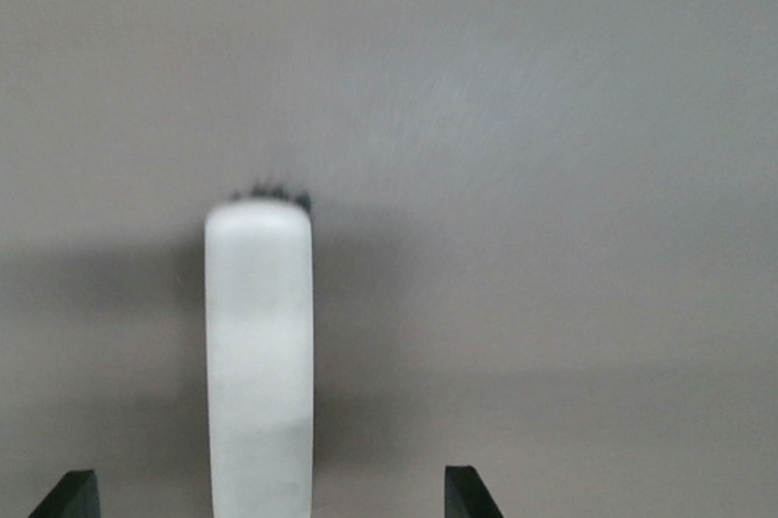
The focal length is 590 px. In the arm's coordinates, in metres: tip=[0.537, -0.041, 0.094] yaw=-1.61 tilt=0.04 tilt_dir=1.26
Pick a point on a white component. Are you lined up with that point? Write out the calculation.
White component: at (258, 238)
Where the gripper would land: (284, 415)
Gap right in the image ≈ -0.009 m
Gap up in the image ≈ 0.064 m
Image right, in the arm's axes = (cos(yaw), sin(yaw)) = (cos(-1.61), sin(-1.61)) = (-0.039, -0.999)
Image up, in the arm's axes = (-sin(yaw), cos(yaw)) = (0.999, -0.039)
Move = gap right × image right + gap up × image up = -0.009 × (-0.039, -0.999) + 0.064 × (0.999, -0.039) = (0.064, 0.006) m
New position = tip + move = (0.537, -0.041) + (0.064, 0.006) = (0.601, -0.035) m
Length of the move = √(0.064² + 0.006²) = 0.064 m
Lined up (within 0.02 m)? 0.064 ≥ 0.02, so no
